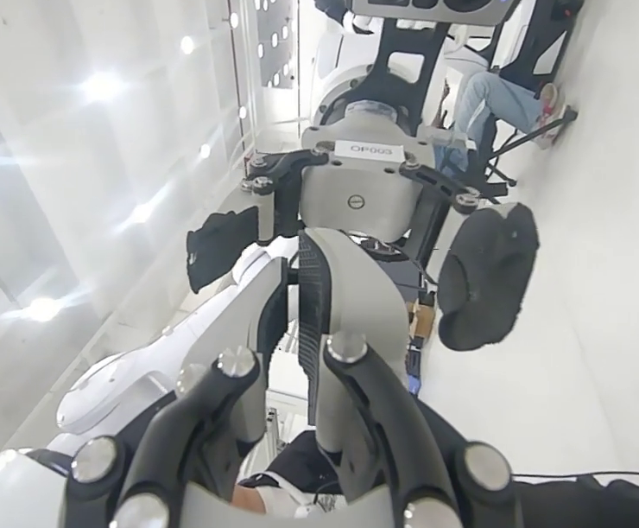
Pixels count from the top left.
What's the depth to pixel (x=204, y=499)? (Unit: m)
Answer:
0.063 m
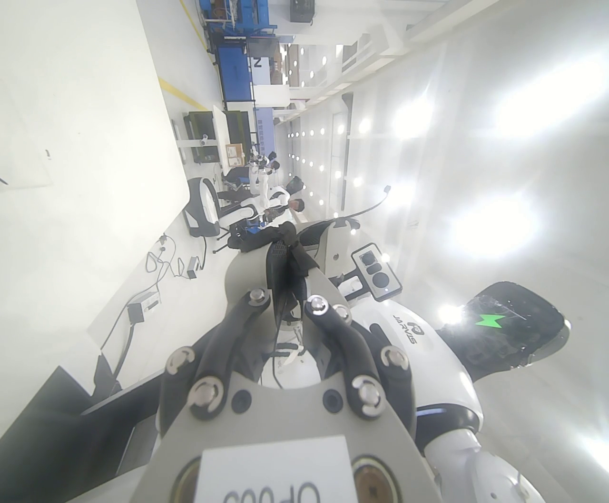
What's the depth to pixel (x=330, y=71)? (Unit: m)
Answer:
5.125 m
